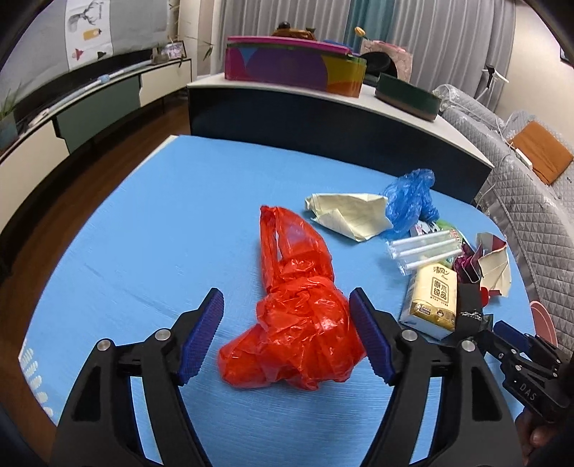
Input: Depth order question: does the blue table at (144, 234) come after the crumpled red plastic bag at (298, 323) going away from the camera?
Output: Yes
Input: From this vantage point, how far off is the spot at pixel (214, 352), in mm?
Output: 142 mm
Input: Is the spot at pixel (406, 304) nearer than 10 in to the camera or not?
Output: Yes
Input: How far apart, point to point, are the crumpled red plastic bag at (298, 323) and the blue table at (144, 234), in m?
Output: 0.190 m
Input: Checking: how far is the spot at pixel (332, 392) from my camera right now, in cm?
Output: 13.1 cm
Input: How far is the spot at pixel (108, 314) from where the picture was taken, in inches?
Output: 5.4 in
